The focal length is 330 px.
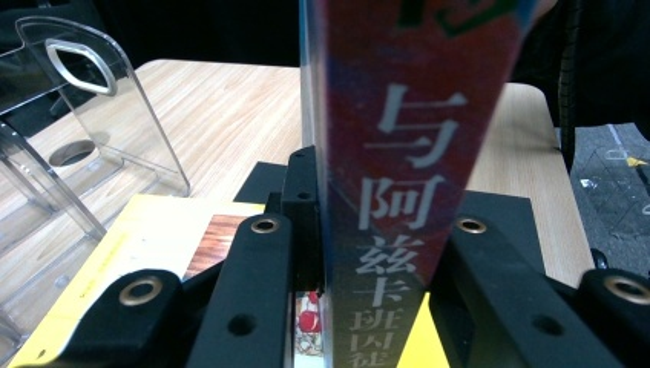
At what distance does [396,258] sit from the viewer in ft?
0.217

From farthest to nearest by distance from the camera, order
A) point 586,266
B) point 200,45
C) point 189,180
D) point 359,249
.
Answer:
point 200,45
point 189,180
point 586,266
point 359,249

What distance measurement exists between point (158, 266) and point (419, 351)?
0.492ft

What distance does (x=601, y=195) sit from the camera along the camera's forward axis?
3.622ft

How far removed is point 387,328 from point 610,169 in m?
1.496

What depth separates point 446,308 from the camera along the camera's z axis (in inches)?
3.03

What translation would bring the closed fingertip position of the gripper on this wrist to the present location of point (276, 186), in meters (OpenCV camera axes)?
(-0.047, -0.004, 0.146)

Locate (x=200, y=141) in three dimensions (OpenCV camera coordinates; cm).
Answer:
(-14.1, -4.8, 37.9)

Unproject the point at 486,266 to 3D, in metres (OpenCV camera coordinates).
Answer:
(0.032, 0.016, 0.064)

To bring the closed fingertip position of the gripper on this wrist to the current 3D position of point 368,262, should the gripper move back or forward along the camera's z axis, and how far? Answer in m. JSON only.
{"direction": "back", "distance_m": 0.046}

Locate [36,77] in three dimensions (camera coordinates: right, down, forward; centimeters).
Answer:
(-25.5, -9.4, 29.2)

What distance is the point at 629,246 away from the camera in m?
0.961

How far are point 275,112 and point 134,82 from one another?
0.631 ft

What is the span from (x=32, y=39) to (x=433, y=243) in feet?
1.175

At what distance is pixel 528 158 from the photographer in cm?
31.9

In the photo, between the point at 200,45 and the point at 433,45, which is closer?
the point at 433,45

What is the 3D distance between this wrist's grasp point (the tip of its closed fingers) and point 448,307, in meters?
0.046

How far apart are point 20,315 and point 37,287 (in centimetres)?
2.2

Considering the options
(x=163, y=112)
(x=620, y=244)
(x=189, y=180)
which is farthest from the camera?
(x=620, y=244)

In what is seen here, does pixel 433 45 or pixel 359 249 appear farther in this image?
pixel 359 249

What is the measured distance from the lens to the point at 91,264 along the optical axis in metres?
0.198

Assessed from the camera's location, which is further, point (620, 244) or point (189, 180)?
point (620, 244)

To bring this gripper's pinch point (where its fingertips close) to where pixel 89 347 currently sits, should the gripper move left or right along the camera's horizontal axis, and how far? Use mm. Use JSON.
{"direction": "left", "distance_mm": 45}

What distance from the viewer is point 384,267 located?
0.068 meters

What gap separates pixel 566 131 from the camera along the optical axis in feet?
1.026

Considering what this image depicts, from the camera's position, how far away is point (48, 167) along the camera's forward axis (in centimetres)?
20.5

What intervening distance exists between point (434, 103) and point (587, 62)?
34.5cm
